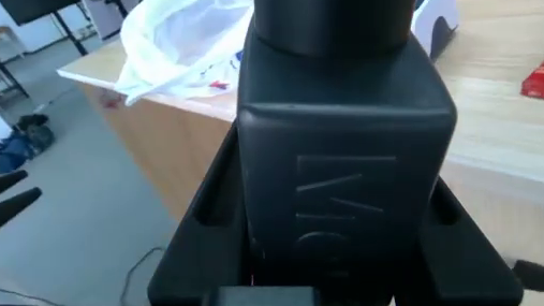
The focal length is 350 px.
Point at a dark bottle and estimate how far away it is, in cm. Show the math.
Pixel: (347, 107)
Opposite edges: (238, 112), (455, 112)
Span in pixels = 455 - 238 = 217 px
Physical span ~ 3.5 cm
Distance from the camera = focal length * physical span / span in pixels = 350 * 3.5 / 217 = 5.6 cm
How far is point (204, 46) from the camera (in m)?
0.618
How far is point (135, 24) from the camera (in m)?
0.538
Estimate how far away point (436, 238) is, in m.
0.077
